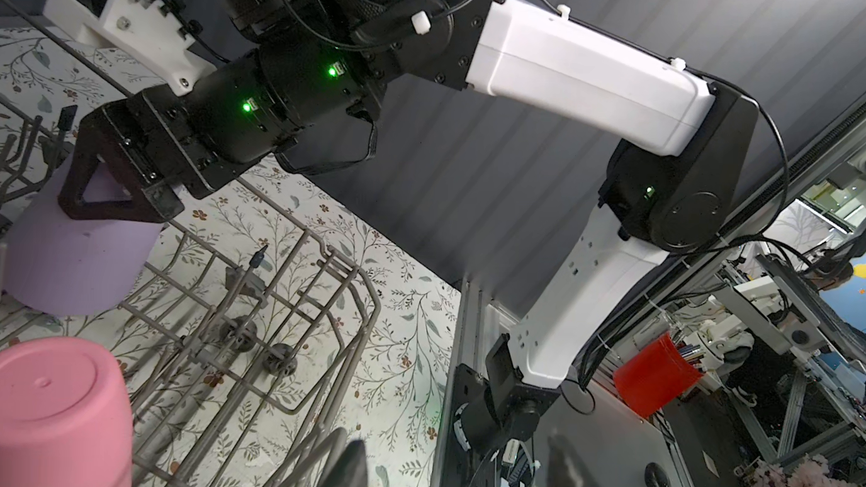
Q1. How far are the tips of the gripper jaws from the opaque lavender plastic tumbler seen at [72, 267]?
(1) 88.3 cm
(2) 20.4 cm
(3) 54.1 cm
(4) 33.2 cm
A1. (4)

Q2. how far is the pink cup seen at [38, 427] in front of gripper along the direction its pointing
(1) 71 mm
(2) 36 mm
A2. (1)

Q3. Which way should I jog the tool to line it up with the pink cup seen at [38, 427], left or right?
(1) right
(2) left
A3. (2)

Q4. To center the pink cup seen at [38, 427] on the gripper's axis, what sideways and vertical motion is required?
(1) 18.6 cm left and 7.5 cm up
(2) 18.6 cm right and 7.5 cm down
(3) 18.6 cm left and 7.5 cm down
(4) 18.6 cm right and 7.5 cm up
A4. (3)

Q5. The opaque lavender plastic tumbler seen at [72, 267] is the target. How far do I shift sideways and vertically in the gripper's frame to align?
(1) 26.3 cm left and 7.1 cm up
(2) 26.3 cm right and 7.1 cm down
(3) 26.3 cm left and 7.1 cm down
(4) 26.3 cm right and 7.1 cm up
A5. (3)

